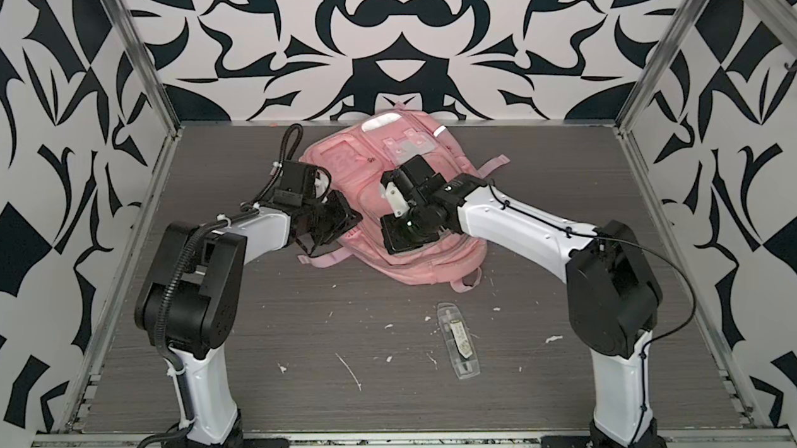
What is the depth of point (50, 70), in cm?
82.6
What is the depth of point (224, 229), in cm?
57.2
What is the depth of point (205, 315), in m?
0.509
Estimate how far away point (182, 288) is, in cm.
52.2
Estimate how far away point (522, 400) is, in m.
0.825
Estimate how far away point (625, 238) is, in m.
0.535
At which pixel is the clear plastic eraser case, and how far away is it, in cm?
(459, 339), 86.9 cm
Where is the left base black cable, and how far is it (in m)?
(171, 433), 0.625 m
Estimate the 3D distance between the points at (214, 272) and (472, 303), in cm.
56.4
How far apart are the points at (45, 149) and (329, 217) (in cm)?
50.1
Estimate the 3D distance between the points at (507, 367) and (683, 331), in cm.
38.9
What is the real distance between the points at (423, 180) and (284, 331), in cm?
40.5
